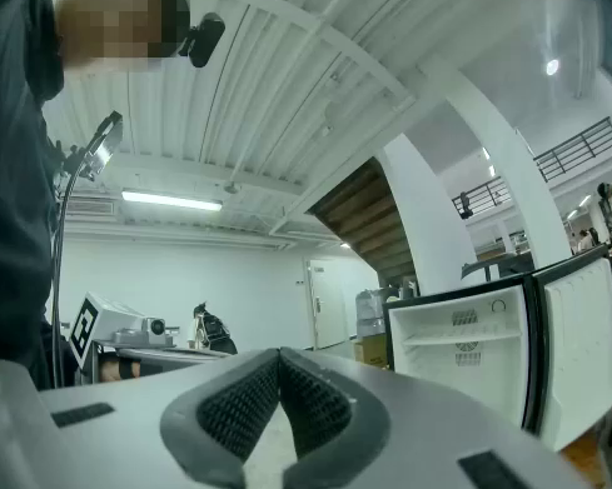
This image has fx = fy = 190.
Report the depth value at the spot at pixel (387, 105). I need it in feet. Say it as you would aloud. Five feet.
In this picture, how far from the camera is the spot at pixel (243, 213)? I need it in feet. Say it as you would aloud. Ten feet.
Determine whether the spot at pixel (145, 259) is located at a distance greater than 3 feet from the camera. Answer yes or no. Yes.
Tell me whether the spot at pixel (295, 262) is closer to the camera than the spot at pixel (134, 259). Answer yes or no. No.
The spot at pixel (120, 338) and the spot at pixel (249, 179): which one is nearer to the camera? The spot at pixel (120, 338).
Find the real distance, not the image one, between the spot at pixel (120, 338) and the spot at pixel (243, 213). I need it in feet. Say it as you would aloud. Ten feet.
